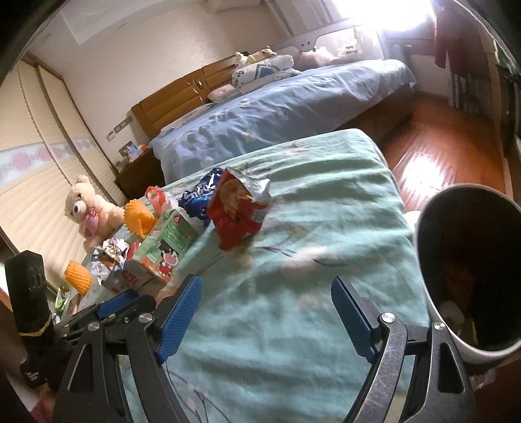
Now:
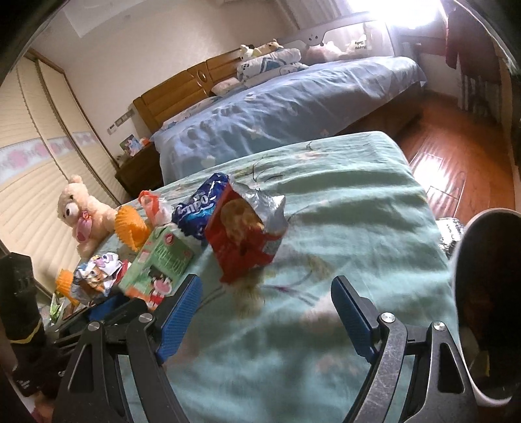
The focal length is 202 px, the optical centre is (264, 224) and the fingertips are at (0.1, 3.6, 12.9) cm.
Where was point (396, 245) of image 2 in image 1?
[359, 211]
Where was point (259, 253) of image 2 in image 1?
[250, 222]
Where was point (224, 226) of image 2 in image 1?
[223, 203]
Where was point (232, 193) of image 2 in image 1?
[229, 175]
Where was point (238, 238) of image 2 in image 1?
[233, 212]
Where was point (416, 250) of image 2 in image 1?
[376, 213]
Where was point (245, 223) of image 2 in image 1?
[238, 197]
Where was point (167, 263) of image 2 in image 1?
[175, 239]
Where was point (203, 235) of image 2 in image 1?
[205, 215]
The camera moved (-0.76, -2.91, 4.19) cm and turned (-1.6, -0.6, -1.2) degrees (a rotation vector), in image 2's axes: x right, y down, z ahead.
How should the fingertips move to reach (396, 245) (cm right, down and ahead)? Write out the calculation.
Same point in image 1: (359, 211)
Lens distortion: too large to triangulate
Estimated depth ≈ 12.1 cm
Right of the camera ≈ 9.4 cm
Down from the camera ≈ 1.5 cm
From the fingertips = (right, down, depth) − fingertips = (9.4, 1.5, 12.1) − (0.1, 3.6, 12.9) = (9.3, -2.1, -0.8) cm
Would the fingertips close on that exact spot? no
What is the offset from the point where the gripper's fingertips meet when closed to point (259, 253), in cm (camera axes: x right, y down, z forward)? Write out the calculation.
Same point in image 1: (250, 222)
Lens distortion: small
With the camera's turn undone = (250, 222) rotated by (1.6, 0.6, 1.2) degrees = (252, 216)
Parallax in y = 216 − 253 = -37 px
Pixels from centre = 216 − 224 = -8 px
Depth = (focal length × move down − pixels from centre × move ahead) / parallax = (202 × (-2.91) − (-8) × 4.19) / (-37) = (-587.82 − (-33.52)) / (-37) = -554.3 / (-37) = 15.0 cm
Right of the camera = (x − centre x) × depth / focal length = (259 − 264) × 15.0 / 202 = -0.4 cm
Down from the camera = (y − centre y) × depth / focal length = (253 − 224) × 15.0 / 202 = 2.2 cm
From the fingertips = (right, down, depth) − fingertips = (-0.4, 2.2, 15.0) − (0.1, 3.6, 12.9) = (-0.5, -1.4, 2.1) cm
Would the fingertips close on that exact spot? no
